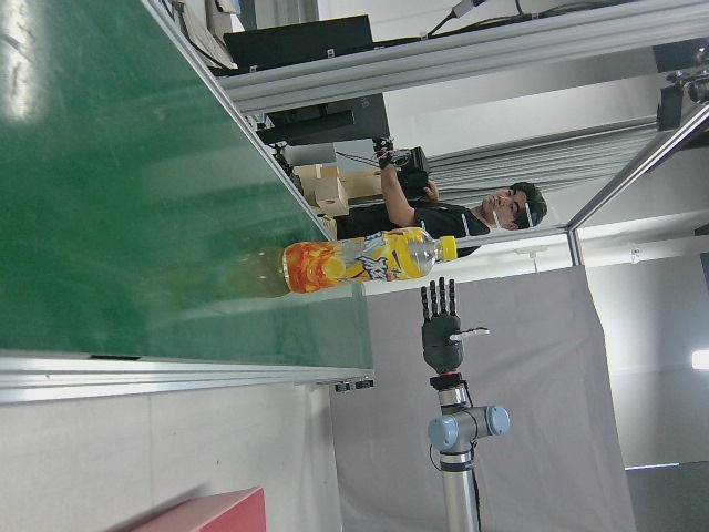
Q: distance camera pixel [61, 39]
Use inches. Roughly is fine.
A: approx. 10 in
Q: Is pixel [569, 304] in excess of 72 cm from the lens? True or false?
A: true
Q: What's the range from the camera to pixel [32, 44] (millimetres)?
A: approx. 234 mm
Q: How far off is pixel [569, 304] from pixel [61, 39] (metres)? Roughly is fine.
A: approx. 1.72 m
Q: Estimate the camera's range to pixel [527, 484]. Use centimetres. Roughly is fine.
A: approx. 163 cm
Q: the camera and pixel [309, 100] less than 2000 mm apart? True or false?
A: true
